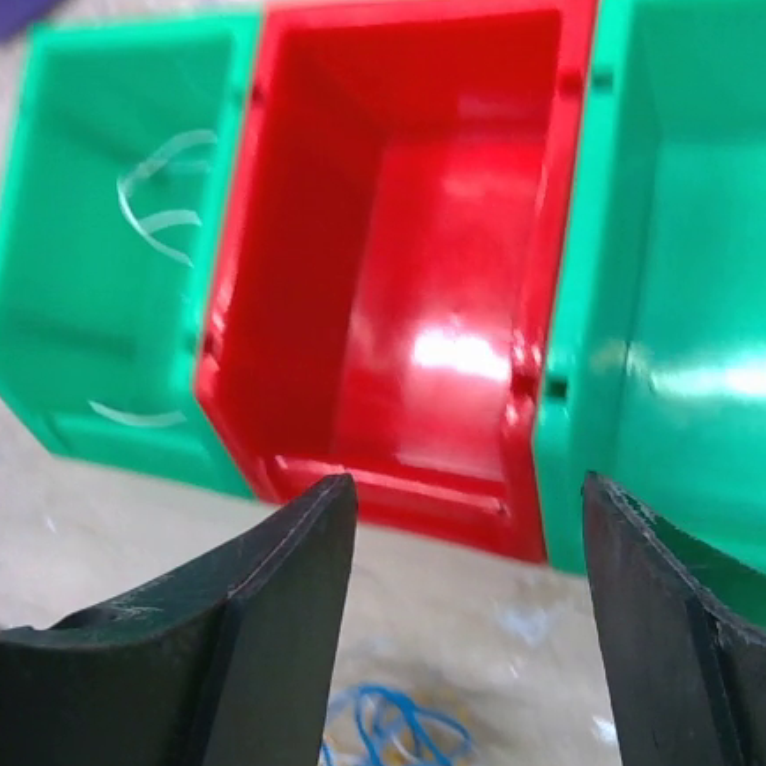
fingertips → the red plastic bin at [399, 195] - 19 cm
left or right the adjoining green bin at [97, 274] - Left
depth at the adjoining green bin at [97, 274] - 32 cm
